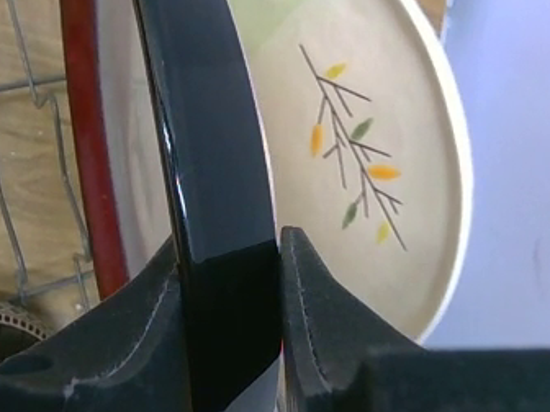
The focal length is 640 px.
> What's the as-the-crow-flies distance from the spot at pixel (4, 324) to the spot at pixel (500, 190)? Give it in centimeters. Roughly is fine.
~34 centimeters.
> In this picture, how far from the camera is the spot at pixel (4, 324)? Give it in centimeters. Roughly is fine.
~30 centimeters.
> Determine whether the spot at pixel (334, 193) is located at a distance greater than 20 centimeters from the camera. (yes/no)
Yes.
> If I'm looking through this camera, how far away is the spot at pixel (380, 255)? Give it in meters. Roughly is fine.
~0.26 meters.
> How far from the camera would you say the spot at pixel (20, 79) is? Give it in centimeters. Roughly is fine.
~36 centimeters.
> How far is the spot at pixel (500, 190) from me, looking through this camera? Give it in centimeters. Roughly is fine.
~47 centimeters.
